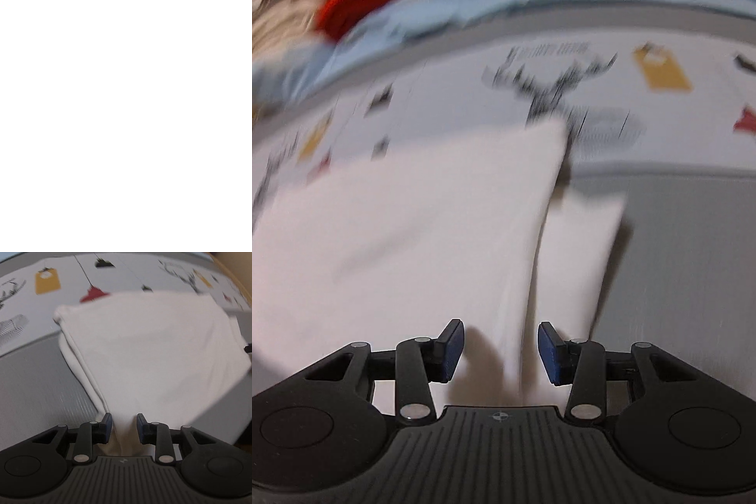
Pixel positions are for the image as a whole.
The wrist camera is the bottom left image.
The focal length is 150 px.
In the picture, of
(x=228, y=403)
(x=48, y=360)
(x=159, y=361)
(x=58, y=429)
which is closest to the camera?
(x=58, y=429)

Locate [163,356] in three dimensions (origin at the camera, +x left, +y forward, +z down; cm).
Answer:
(-6.4, 24.3, -3.7)

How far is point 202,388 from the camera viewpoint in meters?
0.251

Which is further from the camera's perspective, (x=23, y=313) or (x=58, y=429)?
(x=23, y=313)

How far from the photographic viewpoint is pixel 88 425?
98 millimetres

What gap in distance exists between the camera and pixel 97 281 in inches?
11.23

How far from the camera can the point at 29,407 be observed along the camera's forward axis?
0.568 ft

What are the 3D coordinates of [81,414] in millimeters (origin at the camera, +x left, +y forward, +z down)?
(63, 191, 51)

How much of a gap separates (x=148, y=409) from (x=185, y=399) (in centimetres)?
7.8

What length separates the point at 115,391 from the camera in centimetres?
20.1

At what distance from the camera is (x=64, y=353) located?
0.207 meters

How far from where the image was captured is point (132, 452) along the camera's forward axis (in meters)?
0.173

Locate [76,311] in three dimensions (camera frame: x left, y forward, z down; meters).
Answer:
(0.088, 0.227, -0.119)

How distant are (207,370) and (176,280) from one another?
33.0cm

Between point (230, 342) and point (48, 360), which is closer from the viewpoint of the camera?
point (48, 360)

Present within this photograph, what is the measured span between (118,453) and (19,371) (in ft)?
0.629

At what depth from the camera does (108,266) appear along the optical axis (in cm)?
32.1

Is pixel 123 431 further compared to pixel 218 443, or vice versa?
pixel 123 431

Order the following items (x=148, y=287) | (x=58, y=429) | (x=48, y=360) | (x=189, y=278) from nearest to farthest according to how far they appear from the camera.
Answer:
(x=58, y=429) → (x=48, y=360) → (x=148, y=287) → (x=189, y=278)

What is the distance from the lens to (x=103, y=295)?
0.274m

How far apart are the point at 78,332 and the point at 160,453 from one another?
207 mm

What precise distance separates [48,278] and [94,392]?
0.311 meters

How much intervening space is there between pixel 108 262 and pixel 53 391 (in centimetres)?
40.0
